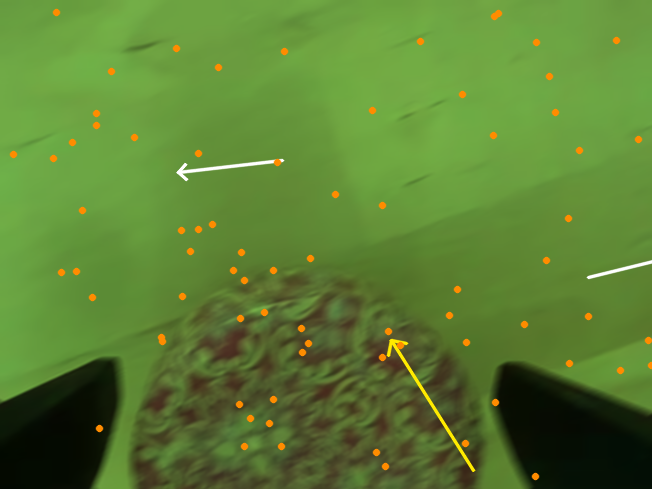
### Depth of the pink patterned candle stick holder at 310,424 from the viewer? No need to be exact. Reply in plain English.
The camera is 3 inches from the pink patterned candle stick holder at 310,424.

